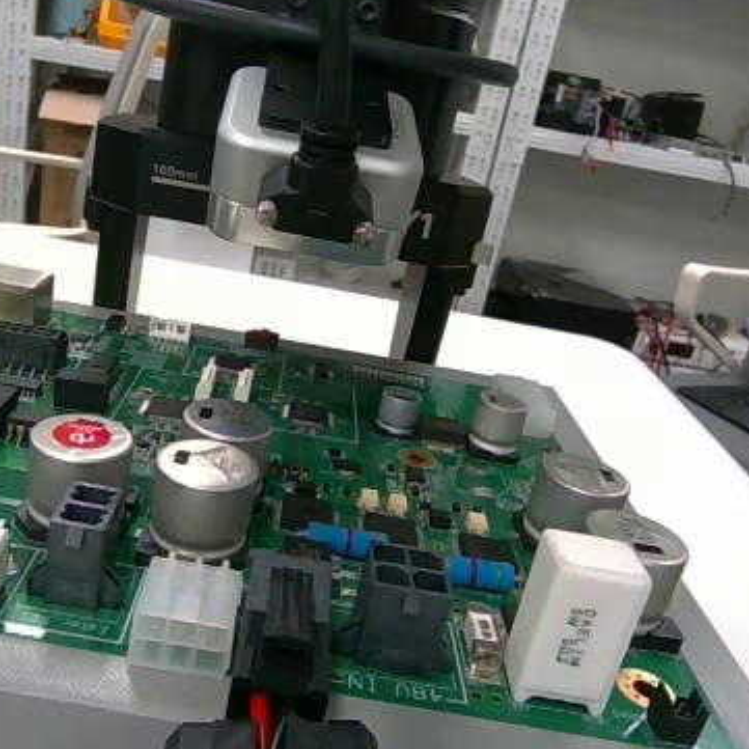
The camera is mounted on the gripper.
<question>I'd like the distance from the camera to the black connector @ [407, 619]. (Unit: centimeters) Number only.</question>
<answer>11.9</answer>
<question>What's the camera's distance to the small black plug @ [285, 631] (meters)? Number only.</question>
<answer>0.114</answer>
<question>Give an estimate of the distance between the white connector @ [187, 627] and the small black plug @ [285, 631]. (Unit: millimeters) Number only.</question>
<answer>14</answer>
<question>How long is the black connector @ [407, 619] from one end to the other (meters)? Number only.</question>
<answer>0.019</answer>
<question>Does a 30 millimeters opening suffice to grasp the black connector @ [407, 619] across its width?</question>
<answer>Yes</answer>
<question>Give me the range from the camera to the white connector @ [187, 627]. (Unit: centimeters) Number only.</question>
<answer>11.3</answer>
